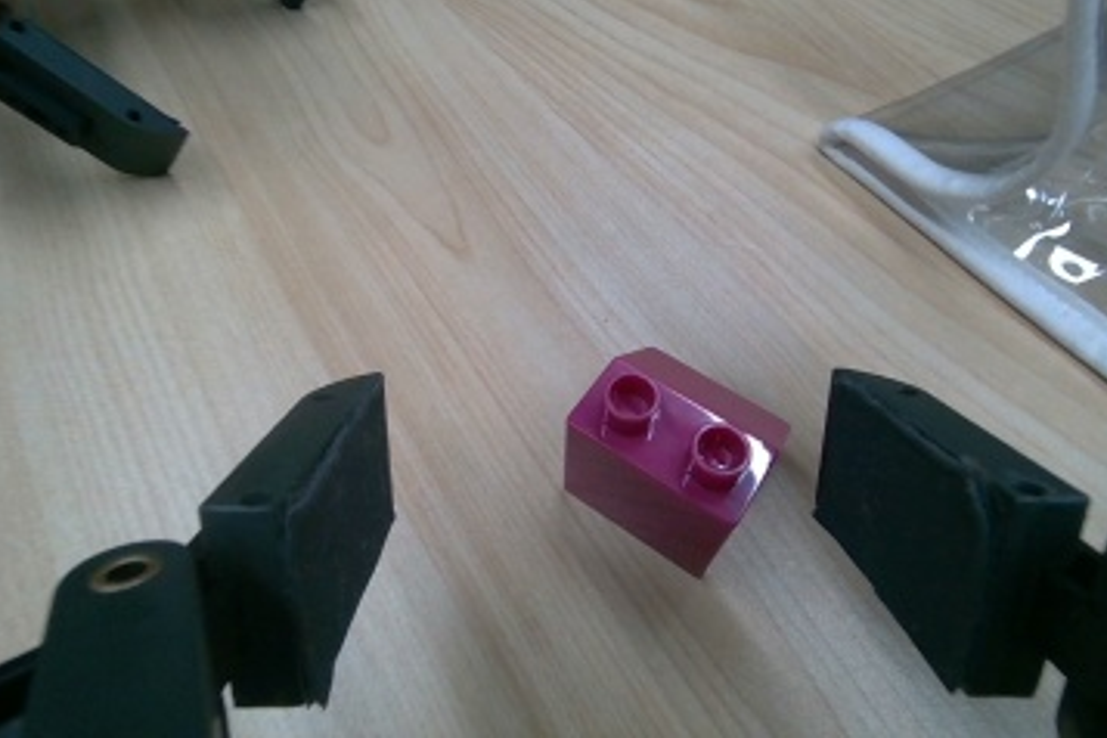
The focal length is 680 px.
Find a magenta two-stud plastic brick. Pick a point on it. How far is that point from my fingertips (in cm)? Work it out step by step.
Where the fingertips would meet: at (604, 405), depth ≈ 11.2 cm
Magenta two-stud plastic brick: at (677, 454), depth ≈ 10.7 cm
Forward = object depth - fingertip depth = 10.7 - 11.2 = -0.5 cm
Right of the fingertips ≈ 1.1 cm
Down from the fingertips ≈ 0.7 cm
Straight-line distance = sqrt(forward^2 + right^2 + down^2) = sqrt((-0.5)^2 + 1.1^2 + 0.7^2) = 1.4 cm
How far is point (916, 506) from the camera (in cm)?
7.8
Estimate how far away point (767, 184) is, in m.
0.181
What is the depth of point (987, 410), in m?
0.144
